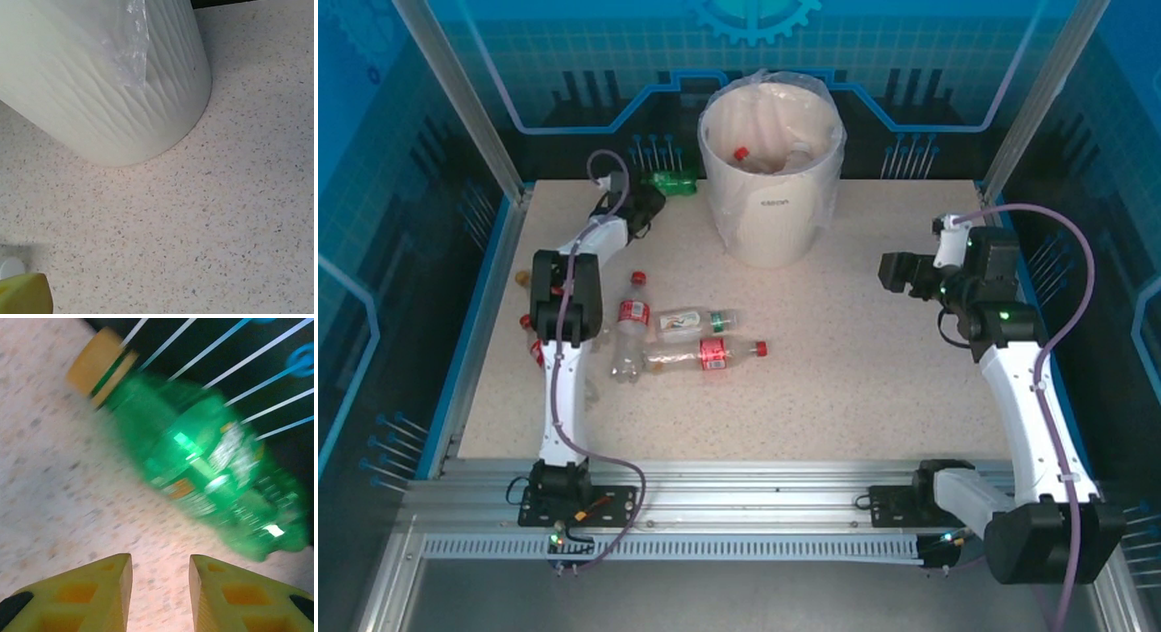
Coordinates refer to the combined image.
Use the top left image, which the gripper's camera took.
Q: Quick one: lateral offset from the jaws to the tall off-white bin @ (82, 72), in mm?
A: left 100
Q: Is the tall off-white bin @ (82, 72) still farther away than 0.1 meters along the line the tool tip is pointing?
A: Yep.
